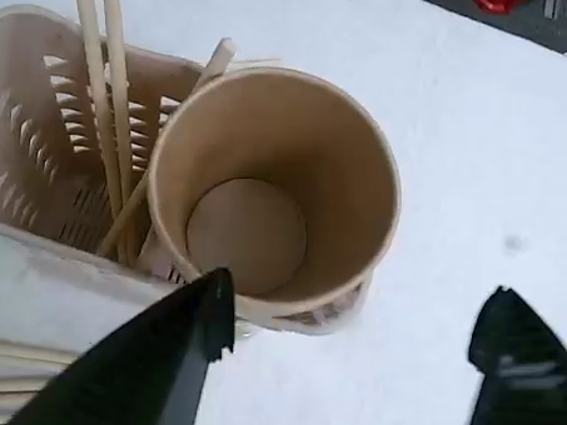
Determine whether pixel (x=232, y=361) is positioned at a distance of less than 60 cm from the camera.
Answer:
yes
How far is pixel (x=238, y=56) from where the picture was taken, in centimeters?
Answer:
36.6
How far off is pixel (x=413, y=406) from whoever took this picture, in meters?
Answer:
0.339
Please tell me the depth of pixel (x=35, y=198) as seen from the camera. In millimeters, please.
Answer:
300
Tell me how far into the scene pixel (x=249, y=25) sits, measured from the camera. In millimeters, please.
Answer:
373
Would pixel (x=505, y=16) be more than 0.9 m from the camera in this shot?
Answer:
yes
